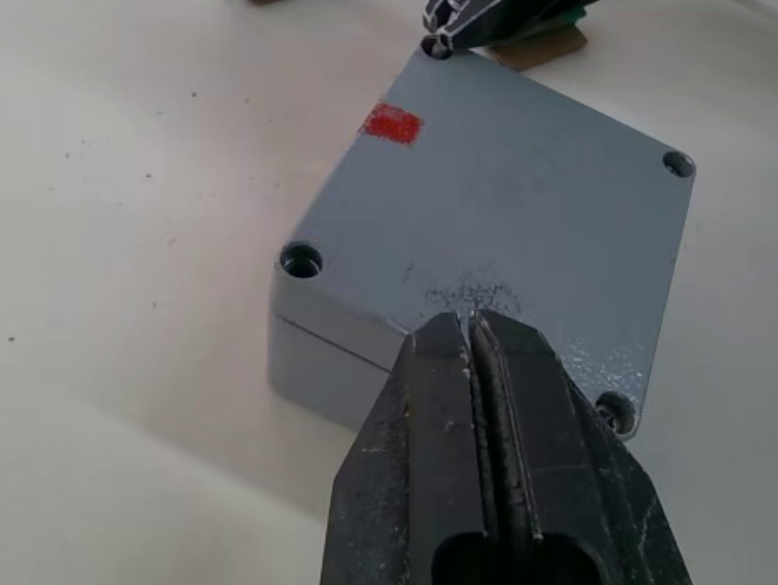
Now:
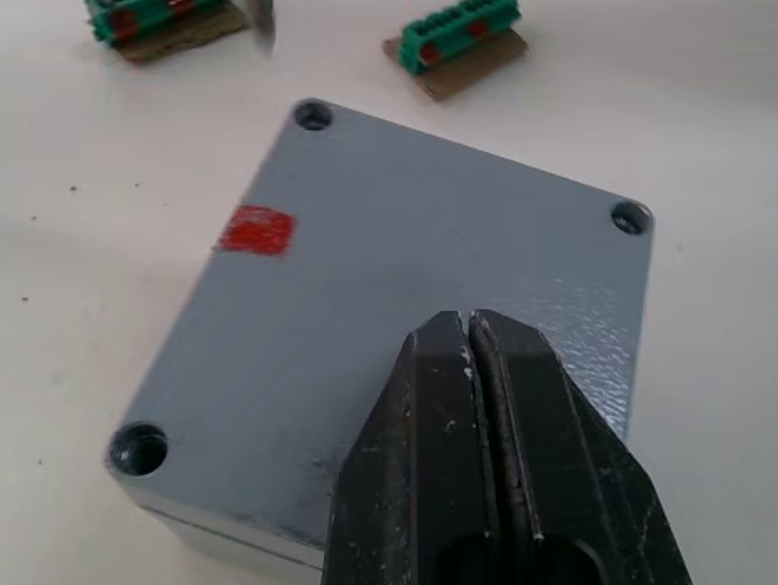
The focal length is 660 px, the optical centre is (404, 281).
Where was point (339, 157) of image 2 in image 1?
[457, 83]
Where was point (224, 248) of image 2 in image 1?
[367, 132]
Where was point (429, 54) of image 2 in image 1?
[509, 31]
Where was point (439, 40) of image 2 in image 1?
[519, 21]
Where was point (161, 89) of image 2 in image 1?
[272, 26]
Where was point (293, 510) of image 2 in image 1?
[414, 320]
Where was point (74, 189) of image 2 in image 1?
[195, 95]
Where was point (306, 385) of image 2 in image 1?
[427, 238]
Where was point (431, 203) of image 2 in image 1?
[526, 128]
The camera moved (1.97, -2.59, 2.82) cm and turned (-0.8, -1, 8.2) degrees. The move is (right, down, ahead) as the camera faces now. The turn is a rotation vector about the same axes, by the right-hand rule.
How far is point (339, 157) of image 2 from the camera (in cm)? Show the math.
Match in image 1: (457, 83)
Lens distortion: small
Corrected for the turn = (457, 83) rotated by (0.8, 1, -8.2) degrees = (439, 66)
Disparity in x = 439 - 339 = 100 px
Pixels from centre = 439 - 404 = 35 px
Depth = (focal length * move right - pixels from centre * move ahead) / disparity = (660 * 1.97 - 35 * 2.82) / 100 = (1300.2 - 98.7) / 100 = 1201.5 / 100 = 12.0 cm
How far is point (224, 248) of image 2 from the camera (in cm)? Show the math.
Match in image 1: (367, 132)
Lens distortion: small
Corrected for the turn = (367, 132) rotated by (0.8, 1, -8.2) degrees = (357, 128)
Disparity in x = 357 - 224 = 133 px
Pixels from centre = 357 - 404 = -47 px
Depth = (focal length * move right - pixels from centre * move ahead) / disparity = (660 * 1.97 - (-47) * 2.82) / 133 = (1300.2 - (-132.54)) / 133 = 1432.74 / 133 = 10.8 cm
